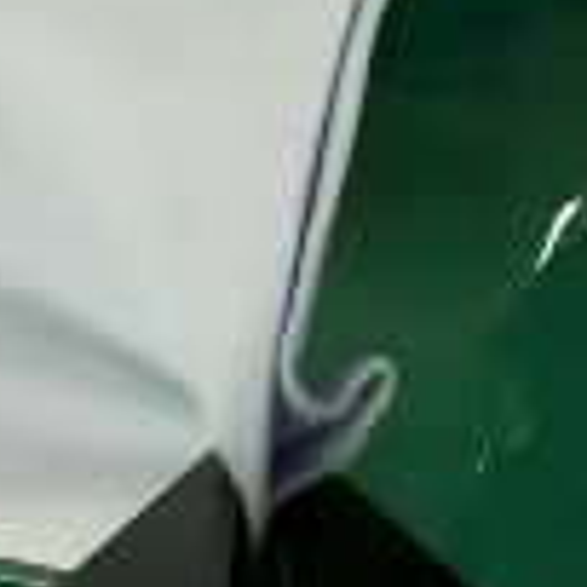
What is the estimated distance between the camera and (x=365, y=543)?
134 mm

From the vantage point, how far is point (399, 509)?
28.8 cm

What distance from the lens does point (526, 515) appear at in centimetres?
27.6

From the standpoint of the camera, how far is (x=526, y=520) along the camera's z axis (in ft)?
0.910

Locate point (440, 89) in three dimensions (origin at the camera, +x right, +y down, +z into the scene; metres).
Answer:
(0.026, -0.036, 0.233)

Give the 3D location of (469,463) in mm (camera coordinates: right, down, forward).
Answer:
(36, 35, 275)

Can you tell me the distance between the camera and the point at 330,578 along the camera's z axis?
0.414ft

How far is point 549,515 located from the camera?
275 millimetres

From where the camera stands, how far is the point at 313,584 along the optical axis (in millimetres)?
126

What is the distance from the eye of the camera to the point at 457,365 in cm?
26.4

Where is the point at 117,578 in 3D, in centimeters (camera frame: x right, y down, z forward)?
(-1.6, 2.7, 12.3)

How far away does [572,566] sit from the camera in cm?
28.0
